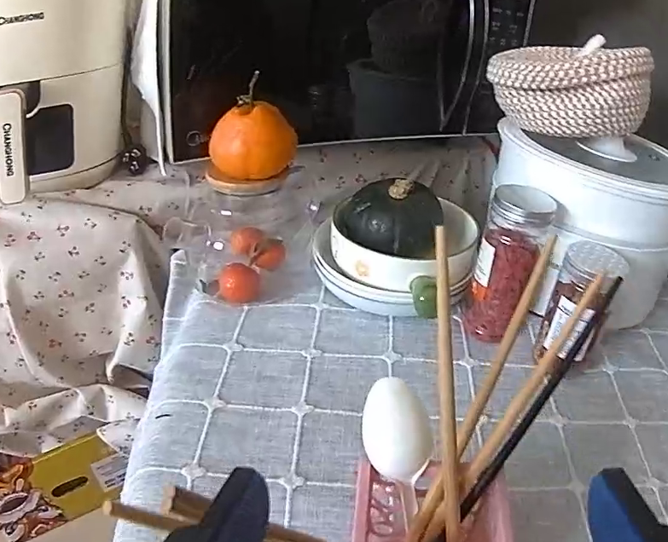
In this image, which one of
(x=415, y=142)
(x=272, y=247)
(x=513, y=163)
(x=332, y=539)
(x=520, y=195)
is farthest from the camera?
(x=415, y=142)

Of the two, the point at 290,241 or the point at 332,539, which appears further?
the point at 290,241

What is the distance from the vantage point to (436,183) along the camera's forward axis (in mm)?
719

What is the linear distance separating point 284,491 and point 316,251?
0.843ft

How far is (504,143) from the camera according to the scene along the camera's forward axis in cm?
49.3

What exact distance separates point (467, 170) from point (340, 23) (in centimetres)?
30.5

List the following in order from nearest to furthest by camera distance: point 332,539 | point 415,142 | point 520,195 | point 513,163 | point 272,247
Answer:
point 332,539 < point 520,195 < point 513,163 < point 272,247 < point 415,142

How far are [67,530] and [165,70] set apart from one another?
1.959 ft

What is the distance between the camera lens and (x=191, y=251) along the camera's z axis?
51.0cm

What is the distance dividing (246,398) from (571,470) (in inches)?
10.53

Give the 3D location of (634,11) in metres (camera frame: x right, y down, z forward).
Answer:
(0.412, -0.401, 0.610)

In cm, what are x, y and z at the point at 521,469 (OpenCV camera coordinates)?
(14.0, 15.0, 35.8)

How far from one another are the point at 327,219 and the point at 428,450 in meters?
0.361

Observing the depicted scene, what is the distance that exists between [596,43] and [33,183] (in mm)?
612

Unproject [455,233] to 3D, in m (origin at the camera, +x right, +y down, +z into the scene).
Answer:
(0.127, -0.040, 0.541)

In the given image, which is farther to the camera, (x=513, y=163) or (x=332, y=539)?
(x=513, y=163)

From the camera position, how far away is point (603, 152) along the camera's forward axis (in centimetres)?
47.2

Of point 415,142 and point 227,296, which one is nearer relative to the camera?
point 227,296

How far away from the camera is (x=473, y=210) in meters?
0.740

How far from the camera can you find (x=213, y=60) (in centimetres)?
49.6

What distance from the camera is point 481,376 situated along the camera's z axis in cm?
44.7

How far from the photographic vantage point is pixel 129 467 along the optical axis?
373 millimetres

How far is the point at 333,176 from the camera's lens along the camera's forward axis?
2.154ft
